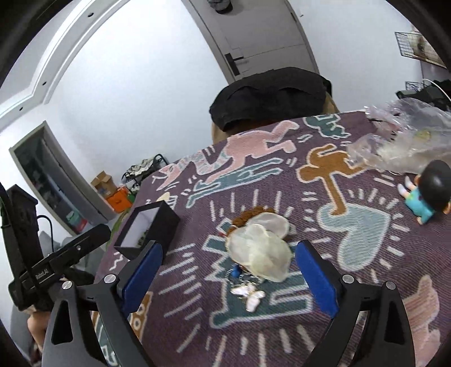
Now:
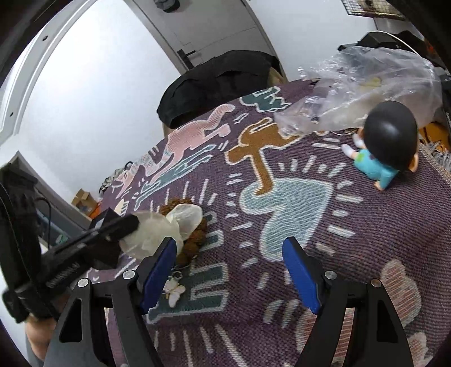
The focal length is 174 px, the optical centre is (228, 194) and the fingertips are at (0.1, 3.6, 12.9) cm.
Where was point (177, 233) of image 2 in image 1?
[267, 240]
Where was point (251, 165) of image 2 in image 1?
[324, 187]
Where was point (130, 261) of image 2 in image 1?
[186, 260]
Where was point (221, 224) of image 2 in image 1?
[301, 237]
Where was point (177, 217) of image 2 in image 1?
[263, 225]
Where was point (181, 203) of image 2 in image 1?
[266, 211]
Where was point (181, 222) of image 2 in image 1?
[268, 230]
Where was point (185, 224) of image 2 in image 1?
[271, 232]
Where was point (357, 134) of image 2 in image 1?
[409, 178]
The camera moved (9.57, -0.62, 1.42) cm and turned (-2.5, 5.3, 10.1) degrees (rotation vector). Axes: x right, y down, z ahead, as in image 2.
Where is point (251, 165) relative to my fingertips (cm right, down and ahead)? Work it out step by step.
Same point in image 1: (324, 187)
Lens distortion: too large to triangulate
Estimated depth ≈ 25.6 cm
Right of the camera = (x - centre x) · depth / focal length = (251 - 228) · 25.6 / 174 = 3.4 cm
Down from the camera = (y - centre y) · depth / focal length = (165 - 194) · 25.6 / 174 = -4.3 cm
From the fingertips = (right, down, depth) - fingertips = (3.4, -4.3, 25.6) - (0.1, 3.6, 12.9) = (3.3, -7.9, 12.7) cm
Between the fingers? no
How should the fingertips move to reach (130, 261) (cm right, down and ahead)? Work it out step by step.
Same point in image 1: (186, 260)
Lens distortion: too large to triangulate
Estimated depth ≈ 25.5 cm
Right of the camera ≈ -17.2 cm
Down from the camera ≈ 11.9 cm
From the fingertips = (right, down, depth) - fingertips = (-17.2, 11.9, 25.5) - (0.1, 3.6, 12.9) = (-17.3, 8.3, 12.6) cm
Between the fingers? no
